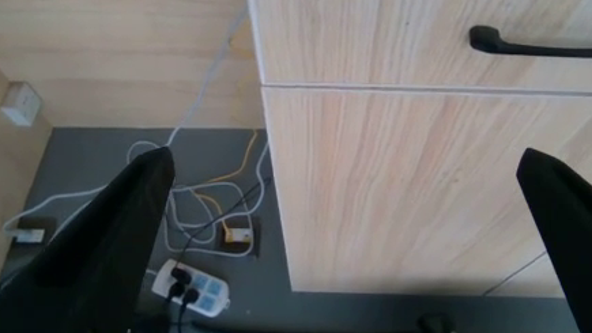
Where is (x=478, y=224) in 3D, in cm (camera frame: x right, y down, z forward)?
(26.3, 8.4, 63.5)

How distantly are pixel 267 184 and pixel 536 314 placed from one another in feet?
2.312

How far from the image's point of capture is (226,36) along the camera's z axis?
932mm

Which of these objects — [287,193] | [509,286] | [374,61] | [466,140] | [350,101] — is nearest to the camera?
[374,61]

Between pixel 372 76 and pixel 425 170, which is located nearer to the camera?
pixel 372 76

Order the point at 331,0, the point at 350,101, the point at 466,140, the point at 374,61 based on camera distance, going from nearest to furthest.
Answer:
the point at 331,0, the point at 374,61, the point at 350,101, the point at 466,140

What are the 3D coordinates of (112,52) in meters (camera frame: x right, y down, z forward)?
(-0.390, -0.243, 0.990)

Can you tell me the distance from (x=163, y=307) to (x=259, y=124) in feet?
1.652

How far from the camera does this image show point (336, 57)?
353 mm

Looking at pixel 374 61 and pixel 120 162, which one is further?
pixel 120 162

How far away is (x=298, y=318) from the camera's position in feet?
3.283

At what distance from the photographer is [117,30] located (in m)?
0.940

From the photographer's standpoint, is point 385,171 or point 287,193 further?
point 287,193

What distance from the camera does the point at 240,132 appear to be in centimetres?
120.7

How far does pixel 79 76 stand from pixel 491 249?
94.9 cm

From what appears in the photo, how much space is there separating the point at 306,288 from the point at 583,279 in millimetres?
896

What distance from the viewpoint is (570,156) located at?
46.7cm

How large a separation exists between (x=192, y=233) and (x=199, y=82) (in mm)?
355

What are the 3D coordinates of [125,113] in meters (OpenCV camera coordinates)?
(-0.429, -0.134, 1.173)

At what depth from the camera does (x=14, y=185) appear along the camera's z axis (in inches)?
43.29

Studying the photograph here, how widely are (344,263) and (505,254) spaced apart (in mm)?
274

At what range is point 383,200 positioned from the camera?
57.4cm

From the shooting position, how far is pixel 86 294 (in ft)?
0.268
